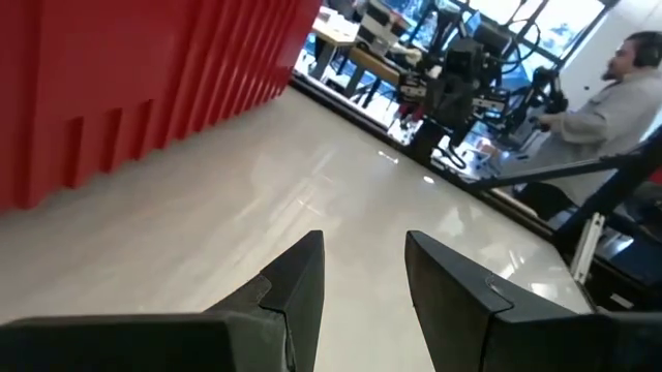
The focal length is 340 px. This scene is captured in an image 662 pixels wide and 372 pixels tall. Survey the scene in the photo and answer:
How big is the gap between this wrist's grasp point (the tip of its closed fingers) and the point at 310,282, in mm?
35

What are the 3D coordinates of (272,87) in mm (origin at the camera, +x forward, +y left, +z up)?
(577, 106, 177)

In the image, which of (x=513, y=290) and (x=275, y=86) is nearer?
(x=513, y=290)

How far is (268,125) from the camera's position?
1.814 ft

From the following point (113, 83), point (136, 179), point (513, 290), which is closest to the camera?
point (513, 290)

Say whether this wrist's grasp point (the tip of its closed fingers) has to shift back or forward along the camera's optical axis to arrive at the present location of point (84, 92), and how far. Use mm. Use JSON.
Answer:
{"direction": "forward", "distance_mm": 91}

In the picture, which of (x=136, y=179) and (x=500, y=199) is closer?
(x=136, y=179)

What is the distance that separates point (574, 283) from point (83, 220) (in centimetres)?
75.5

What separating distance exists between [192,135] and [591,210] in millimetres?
789

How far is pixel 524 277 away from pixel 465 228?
4.69 inches

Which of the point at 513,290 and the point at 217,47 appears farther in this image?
the point at 217,47

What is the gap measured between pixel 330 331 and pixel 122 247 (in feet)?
0.588

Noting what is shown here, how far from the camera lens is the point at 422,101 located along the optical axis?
61.0 cm

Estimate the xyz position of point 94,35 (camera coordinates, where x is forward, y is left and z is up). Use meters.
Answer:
(0.183, 0.132, 0.085)

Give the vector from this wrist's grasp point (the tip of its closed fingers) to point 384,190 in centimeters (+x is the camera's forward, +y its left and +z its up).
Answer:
(45.4, -7.5, 1.7)

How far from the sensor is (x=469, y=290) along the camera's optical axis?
66 mm

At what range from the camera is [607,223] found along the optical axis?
71.6 cm

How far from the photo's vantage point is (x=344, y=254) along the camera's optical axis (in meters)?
0.376

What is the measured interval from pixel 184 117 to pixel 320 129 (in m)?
0.337

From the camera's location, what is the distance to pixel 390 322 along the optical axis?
326 millimetres

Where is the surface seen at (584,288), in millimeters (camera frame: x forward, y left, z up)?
(614, -466, -184)

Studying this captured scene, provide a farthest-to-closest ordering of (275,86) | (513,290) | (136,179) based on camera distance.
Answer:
(275,86), (136,179), (513,290)

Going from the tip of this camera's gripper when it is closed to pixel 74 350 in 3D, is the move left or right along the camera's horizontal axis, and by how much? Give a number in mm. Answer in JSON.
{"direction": "left", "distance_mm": 38}

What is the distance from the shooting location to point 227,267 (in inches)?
11.29

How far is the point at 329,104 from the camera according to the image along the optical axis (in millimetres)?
788

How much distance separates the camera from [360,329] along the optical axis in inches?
11.91

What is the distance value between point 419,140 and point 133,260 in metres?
0.633
